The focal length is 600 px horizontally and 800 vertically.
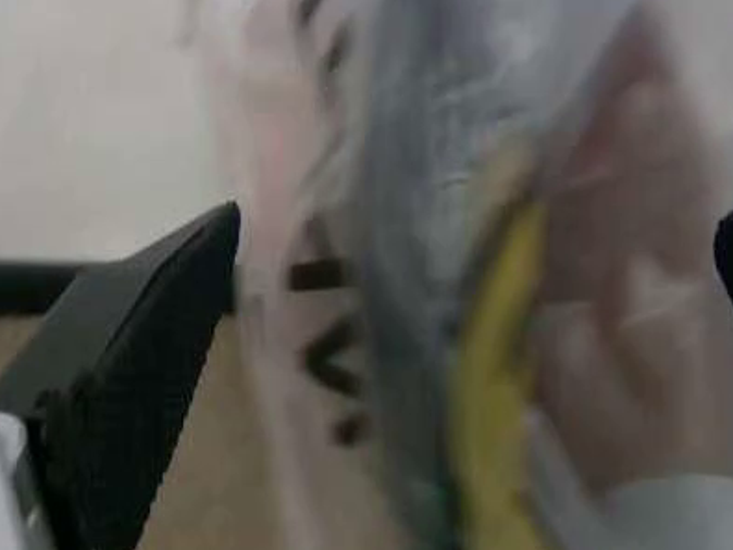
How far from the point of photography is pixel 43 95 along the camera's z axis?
456mm

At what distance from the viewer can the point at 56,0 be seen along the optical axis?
0.416 meters

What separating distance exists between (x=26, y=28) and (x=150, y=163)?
0.116 metres

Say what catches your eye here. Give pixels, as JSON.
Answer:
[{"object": "bag", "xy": [450, 145]}]

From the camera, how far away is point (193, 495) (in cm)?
53.1

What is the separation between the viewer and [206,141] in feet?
1.659

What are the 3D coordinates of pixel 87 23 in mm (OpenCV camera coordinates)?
(-192, -131, 429)

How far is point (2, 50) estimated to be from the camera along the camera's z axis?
43.1 cm

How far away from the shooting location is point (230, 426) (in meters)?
0.570

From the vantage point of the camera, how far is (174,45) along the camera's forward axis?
0.450 m

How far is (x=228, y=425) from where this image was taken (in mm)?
571

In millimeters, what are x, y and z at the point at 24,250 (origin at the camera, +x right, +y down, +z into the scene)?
(-287, -16, 538)
